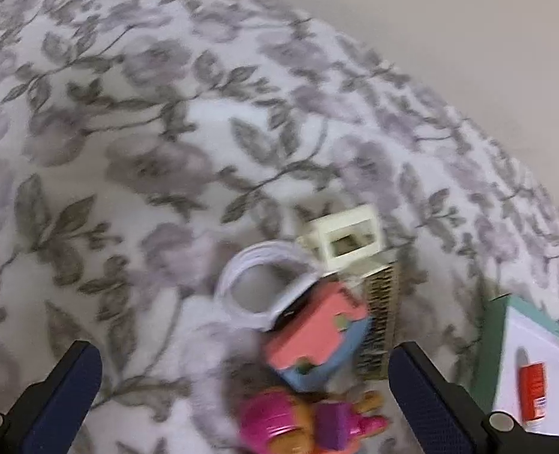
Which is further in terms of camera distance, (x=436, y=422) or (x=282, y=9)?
(x=282, y=9)

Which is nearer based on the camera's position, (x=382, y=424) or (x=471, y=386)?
(x=382, y=424)

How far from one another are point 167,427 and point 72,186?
166 millimetres

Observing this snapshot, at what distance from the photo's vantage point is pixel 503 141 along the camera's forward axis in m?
0.411

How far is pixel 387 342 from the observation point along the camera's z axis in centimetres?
22.1

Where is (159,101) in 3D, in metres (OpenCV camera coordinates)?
(-0.094, -0.101, 0.271)

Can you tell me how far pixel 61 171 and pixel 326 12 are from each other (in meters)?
0.349

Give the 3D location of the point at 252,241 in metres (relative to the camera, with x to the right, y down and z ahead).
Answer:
(-0.018, 0.010, 0.244)

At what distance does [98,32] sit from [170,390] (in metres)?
0.319

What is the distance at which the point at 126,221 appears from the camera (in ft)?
0.728

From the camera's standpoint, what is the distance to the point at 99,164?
0.762 ft

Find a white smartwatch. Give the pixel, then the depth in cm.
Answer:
(260,290), 23.1 cm

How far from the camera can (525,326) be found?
0.949 ft

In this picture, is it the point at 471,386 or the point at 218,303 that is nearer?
the point at 218,303

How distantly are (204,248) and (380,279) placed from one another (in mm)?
121

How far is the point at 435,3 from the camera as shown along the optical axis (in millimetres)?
332

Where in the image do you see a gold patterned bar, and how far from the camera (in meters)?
(379, 323), 0.230 meters

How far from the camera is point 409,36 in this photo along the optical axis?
0.373 meters

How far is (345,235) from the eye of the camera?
9.40 inches
